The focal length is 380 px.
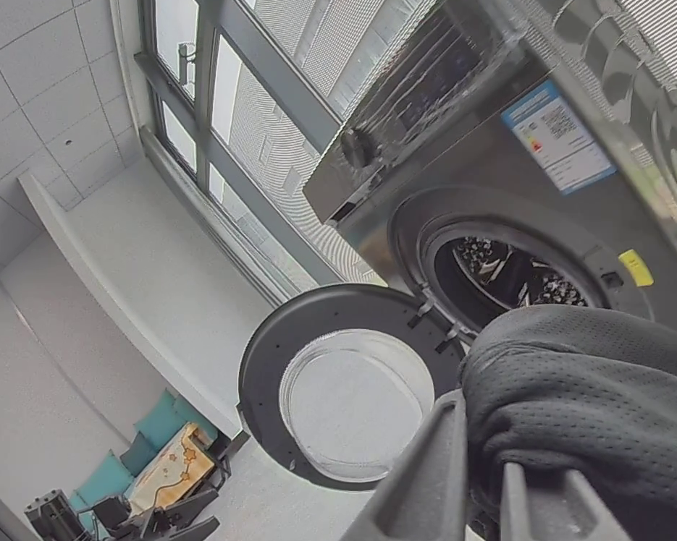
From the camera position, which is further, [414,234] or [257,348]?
[257,348]

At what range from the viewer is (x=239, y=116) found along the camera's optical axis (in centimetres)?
244.9

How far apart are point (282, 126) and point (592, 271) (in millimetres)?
1986

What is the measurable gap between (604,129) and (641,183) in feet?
0.22

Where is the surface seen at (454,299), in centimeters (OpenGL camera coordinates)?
(21.1, -5.8, -68.8)

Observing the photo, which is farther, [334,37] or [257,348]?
[334,37]

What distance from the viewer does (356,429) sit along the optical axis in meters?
0.75

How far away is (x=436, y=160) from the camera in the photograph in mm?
432

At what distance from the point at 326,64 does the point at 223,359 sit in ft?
10.32

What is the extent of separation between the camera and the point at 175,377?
3.25 metres

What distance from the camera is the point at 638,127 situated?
28.7 centimetres

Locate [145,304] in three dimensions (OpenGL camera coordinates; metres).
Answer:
(-1.896, -0.373, -3.780)

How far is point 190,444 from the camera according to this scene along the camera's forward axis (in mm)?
2802

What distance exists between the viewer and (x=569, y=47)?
268 mm

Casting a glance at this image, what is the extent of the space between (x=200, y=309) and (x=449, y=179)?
386.1 cm

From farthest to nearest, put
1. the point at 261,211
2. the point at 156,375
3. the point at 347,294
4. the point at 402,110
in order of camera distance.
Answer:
the point at 156,375 → the point at 261,211 → the point at 347,294 → the point at 402,110

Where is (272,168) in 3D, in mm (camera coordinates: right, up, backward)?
(-468, 673, -2595)

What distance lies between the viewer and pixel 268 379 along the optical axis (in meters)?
0.76

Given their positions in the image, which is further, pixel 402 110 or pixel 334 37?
pixel 334 37

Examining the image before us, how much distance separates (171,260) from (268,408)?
3600 millimetres

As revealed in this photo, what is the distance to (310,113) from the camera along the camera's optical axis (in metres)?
1.63

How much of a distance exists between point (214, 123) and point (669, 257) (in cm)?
309.9

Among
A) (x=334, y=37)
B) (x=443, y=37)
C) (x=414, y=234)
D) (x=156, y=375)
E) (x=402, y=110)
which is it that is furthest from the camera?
(x=156, y=375)
